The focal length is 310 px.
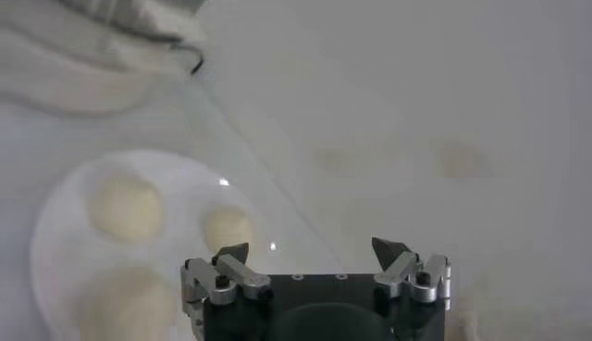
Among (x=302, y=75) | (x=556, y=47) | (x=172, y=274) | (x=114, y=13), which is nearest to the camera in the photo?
(x=114, y=13)

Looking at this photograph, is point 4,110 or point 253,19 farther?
point 253,19

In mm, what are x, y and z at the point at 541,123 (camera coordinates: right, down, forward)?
(377, -81, 467)

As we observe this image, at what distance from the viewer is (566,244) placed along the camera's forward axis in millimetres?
489

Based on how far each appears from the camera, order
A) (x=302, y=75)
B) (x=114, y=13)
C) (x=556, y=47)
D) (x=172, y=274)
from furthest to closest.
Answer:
(x=302, y=75) > (x=556, y=47) > (x=172, y=274) > (x=114, y=13)

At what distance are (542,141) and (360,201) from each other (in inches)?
12.28

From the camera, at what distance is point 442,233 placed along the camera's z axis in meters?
0.561

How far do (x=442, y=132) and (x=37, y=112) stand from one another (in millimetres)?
593

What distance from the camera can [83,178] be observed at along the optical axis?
0.336 metres

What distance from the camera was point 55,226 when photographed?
0.959 feet

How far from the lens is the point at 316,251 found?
0.631 metres

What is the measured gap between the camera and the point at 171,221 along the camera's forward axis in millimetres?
410

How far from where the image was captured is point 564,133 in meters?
0.460

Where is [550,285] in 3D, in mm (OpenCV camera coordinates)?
(429, 186, 512)

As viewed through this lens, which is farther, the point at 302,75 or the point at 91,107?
the point at 302,75

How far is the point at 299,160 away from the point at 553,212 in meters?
0.450

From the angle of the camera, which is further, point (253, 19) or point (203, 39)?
point (253, 19)

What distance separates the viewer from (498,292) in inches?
21.48

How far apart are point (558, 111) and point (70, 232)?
0.660 metres

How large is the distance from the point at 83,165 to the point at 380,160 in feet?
1.522

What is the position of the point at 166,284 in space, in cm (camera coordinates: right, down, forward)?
(-14.8, 12.2, 34.0)

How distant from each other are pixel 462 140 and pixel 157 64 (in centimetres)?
48.1

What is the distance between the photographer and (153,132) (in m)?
0.497
